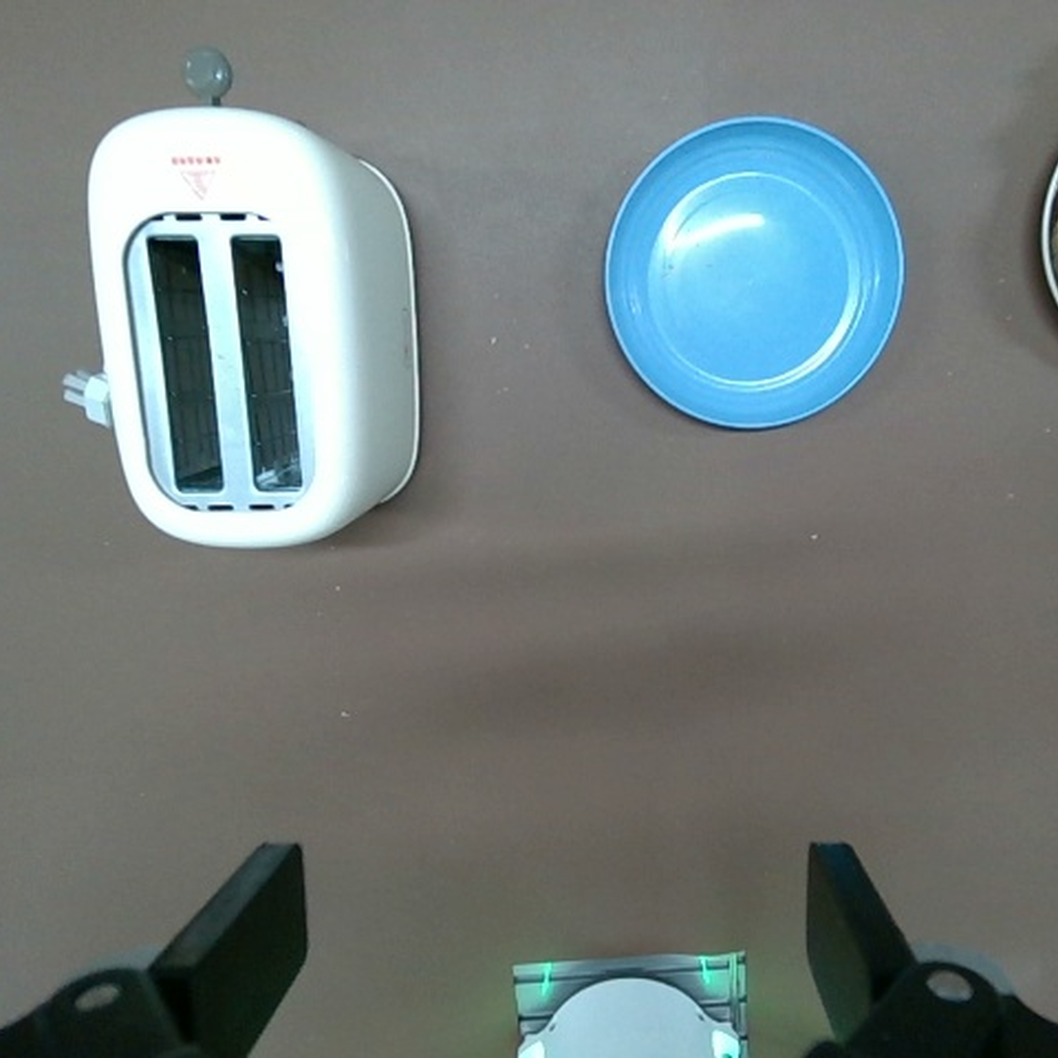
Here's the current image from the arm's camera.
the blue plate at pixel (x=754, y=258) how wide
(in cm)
19.8
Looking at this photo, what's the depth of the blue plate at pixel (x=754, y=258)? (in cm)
57.7
